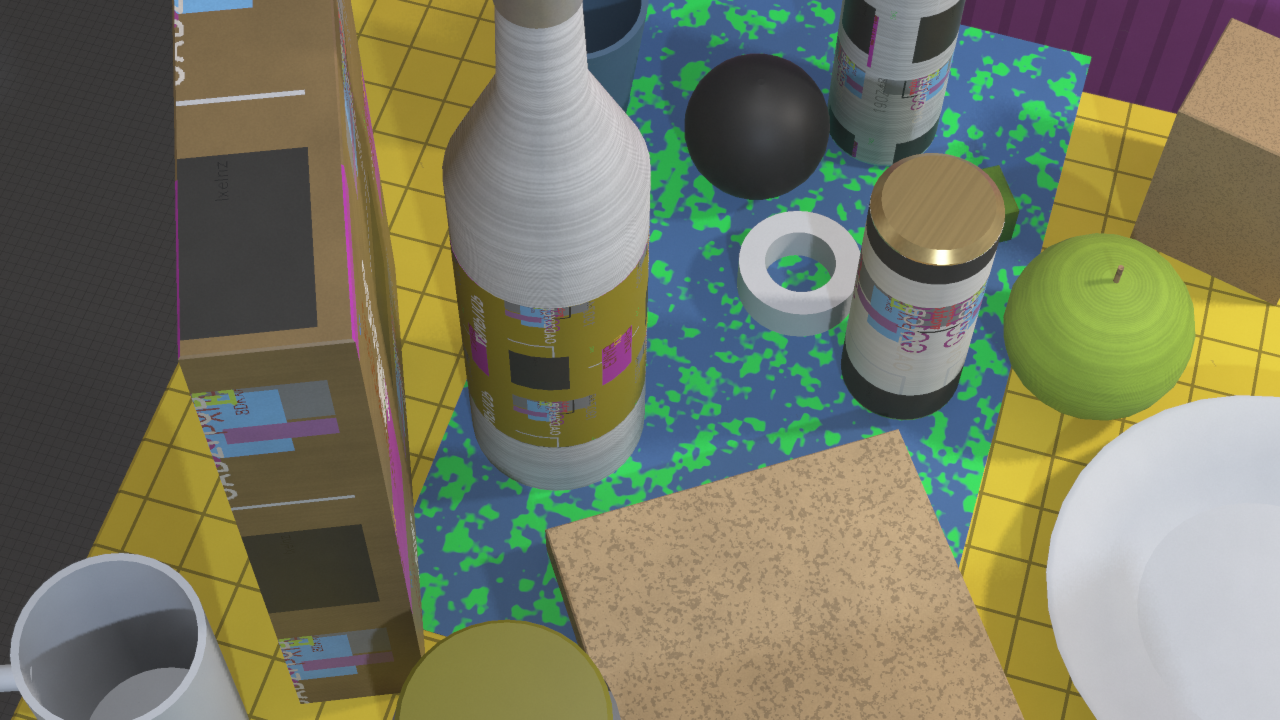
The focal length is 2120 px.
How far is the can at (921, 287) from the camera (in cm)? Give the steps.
True span ≈ 5.1 cm
Opposite edges: (857, 271), (981, 302)
Span in pixels = √((981 − 857)² + (302 − 271)²) = 128 px
Depth = focal length × true span ÷ span in pixels = 2120 × 5.1 ÷ 128 = 84.5 cm
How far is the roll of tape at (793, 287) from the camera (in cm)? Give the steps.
True span ≈ 5.9 cm
Opposite edges: (785, 334), (807, 212)
Span in pixels = √((807 − 785)² + (334 − 212)²) = 124 px
Depth = focal length × true span ÷ span in pixels = 2120 × 5.9 ÷ 124 = 100.9 cm
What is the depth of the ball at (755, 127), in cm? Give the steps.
True span ≈ 6.5 cm
Opposite edges: (705, 177), (808, 75)
Span in pixels = √((808 − 705)² + (177 − 75)²) = 145 px
Depth = focal length × true span ÷ span in pixels = 2120 × 6.5 ÷ 145 = 95.0 cm
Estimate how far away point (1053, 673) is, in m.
0.873
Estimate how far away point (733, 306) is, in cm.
96.0
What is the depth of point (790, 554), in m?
0.876
